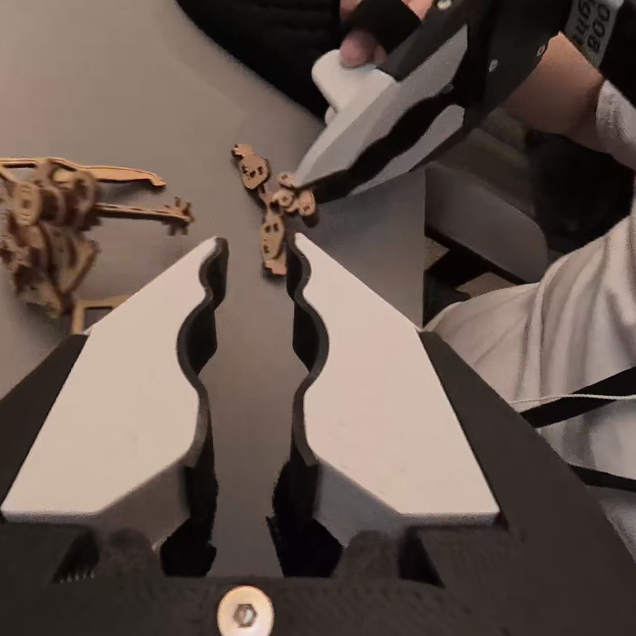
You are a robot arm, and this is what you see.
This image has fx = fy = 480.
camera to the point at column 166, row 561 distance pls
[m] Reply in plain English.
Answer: Estimated at 0.184 metres.
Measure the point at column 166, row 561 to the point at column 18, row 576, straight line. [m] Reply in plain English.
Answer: I get 0.144 metres.
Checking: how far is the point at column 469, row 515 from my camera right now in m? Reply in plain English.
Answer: I'd say 0.069 metres.
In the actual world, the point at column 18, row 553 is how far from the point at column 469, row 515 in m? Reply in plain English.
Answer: Looks like 0.058 metres.
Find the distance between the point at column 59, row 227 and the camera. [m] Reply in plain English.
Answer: The point at column 59, row 227 sits about 0.152 metres away.
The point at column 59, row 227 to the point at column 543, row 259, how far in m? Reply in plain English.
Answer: approx 0.567 metres
